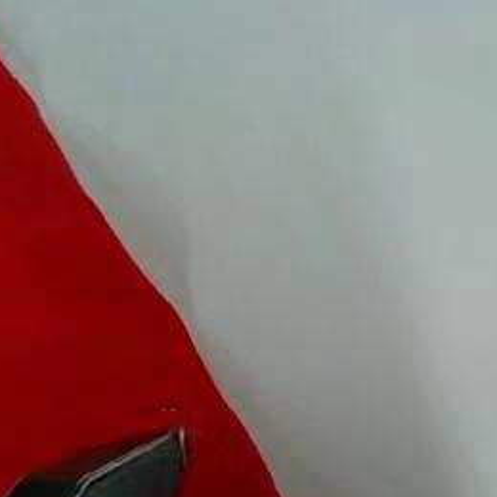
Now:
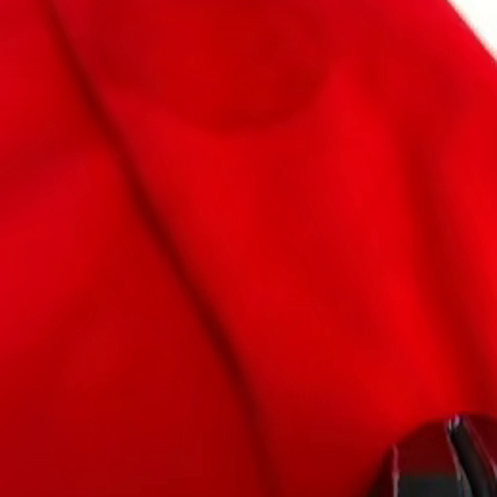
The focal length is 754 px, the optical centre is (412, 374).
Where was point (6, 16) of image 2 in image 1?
out of view
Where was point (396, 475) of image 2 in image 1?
on the gripper
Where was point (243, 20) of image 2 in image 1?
out of view
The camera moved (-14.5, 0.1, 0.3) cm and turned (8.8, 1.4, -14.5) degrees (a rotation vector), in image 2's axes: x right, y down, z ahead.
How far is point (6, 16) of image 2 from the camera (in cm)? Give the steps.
Same point in image 1: out of view, so can't triangulate
Depth ≈ 12.7 cm
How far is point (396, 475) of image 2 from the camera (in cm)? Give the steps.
Same point in image 1: it moves with the camera, so can't triangulate
Depth ≈ 7.4 cm
